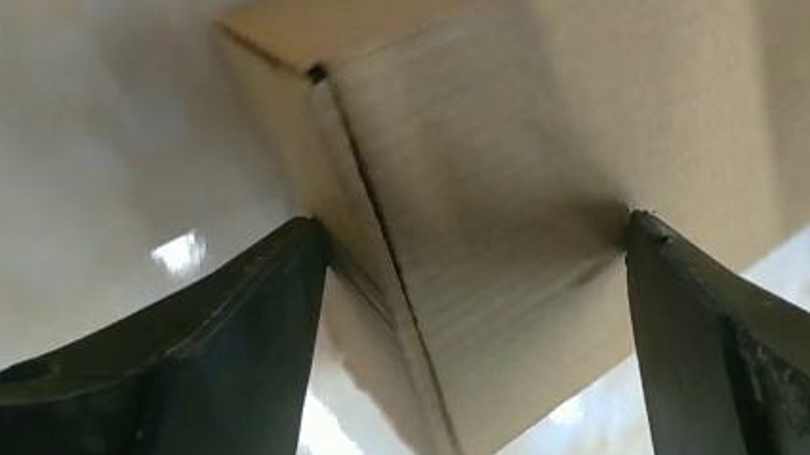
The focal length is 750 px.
(1) By how much, and which way, is the paper box at (669, 44) off to the side of the gripper?
[A] left 1.4 inches
[B] right 1.4 inches
Solution: B
(2) Please estimate how far the paper box at (669, 44) lies ahead of the gripper tips along its pointing axis.
[A] 0.9 inches
[B] 1.8 inches
Solution: A
